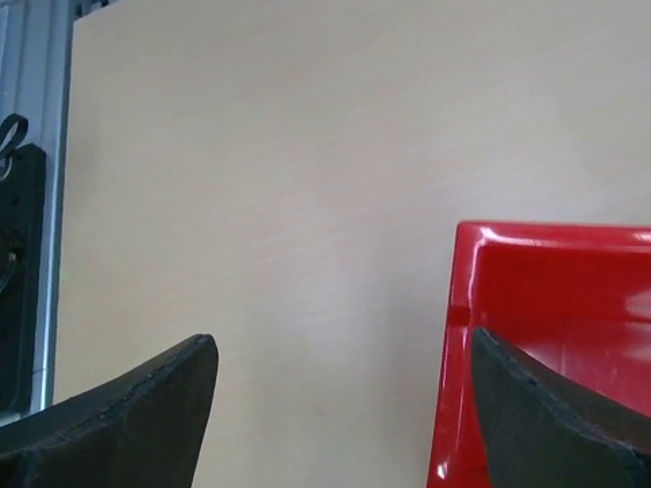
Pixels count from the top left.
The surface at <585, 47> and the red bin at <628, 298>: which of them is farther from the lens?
the surface at <585, 47>
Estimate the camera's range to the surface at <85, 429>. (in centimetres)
8.3 cm
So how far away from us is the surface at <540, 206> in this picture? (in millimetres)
253 mm
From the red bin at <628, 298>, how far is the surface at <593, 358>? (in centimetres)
3.6 cm
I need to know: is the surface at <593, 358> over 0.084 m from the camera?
yep
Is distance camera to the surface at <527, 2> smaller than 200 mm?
nope
